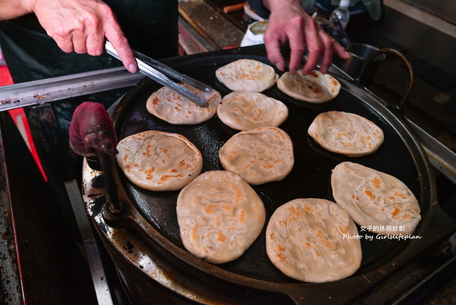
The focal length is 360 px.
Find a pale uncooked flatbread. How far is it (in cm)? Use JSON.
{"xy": [313, 241], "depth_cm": 46.4}
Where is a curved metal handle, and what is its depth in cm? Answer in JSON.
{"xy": [405, 62], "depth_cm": 56.9}
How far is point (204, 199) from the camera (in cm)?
47.7
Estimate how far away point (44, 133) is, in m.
0.566
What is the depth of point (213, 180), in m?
0.500
